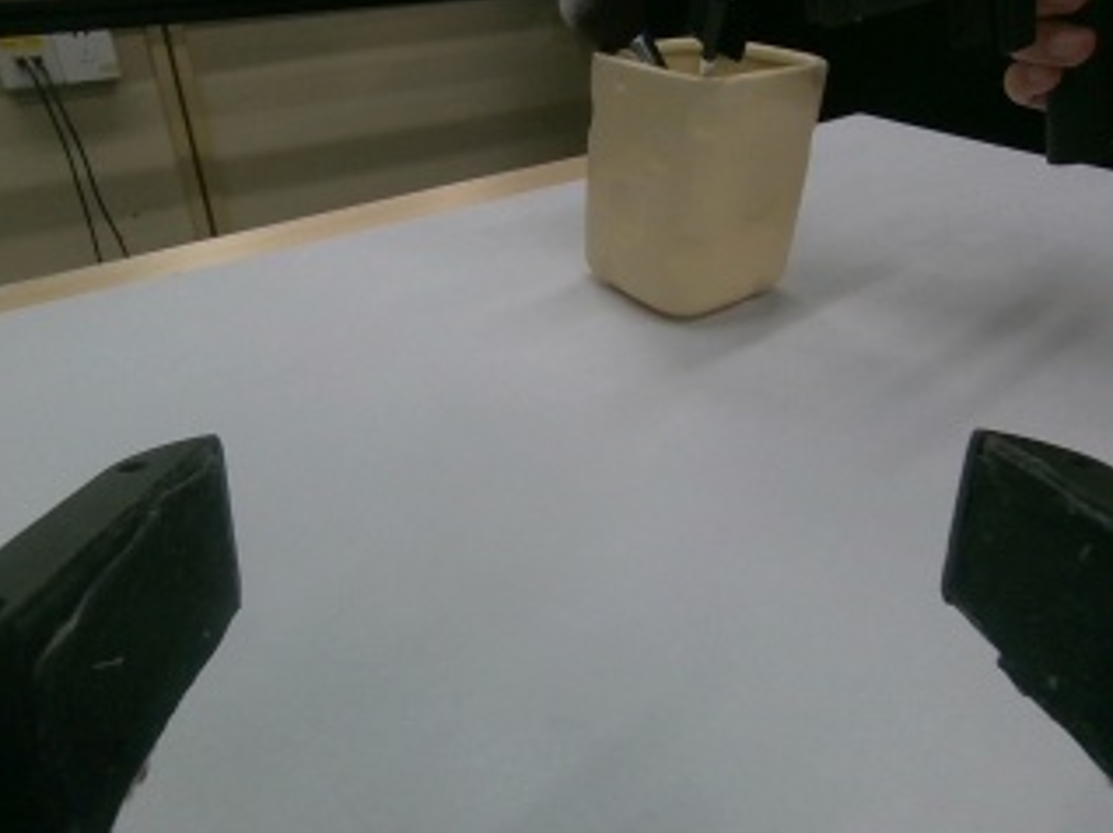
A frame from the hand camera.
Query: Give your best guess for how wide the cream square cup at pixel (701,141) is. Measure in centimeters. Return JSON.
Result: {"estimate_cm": 9.7}
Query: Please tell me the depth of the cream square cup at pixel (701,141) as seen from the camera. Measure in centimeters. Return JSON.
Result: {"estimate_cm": 30.6}
